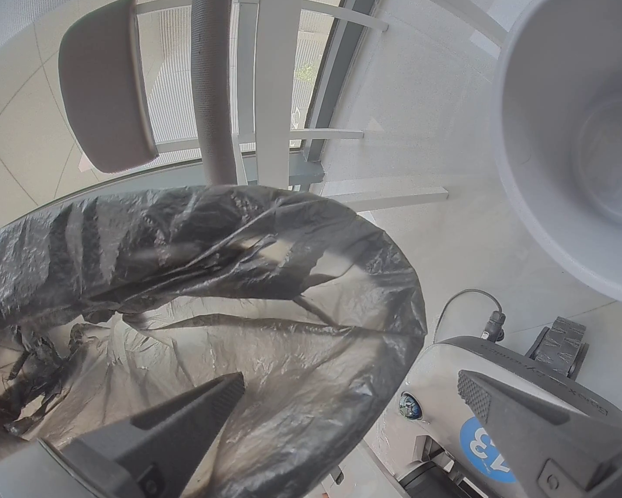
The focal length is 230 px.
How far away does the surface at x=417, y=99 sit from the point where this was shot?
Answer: About 17.2 inches
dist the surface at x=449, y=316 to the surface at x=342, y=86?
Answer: About 32.1 inches
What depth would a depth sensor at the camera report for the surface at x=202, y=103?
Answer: About 7.1 inches
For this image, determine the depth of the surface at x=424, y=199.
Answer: About 16.4 inches
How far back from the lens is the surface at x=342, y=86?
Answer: About 27.5 inches
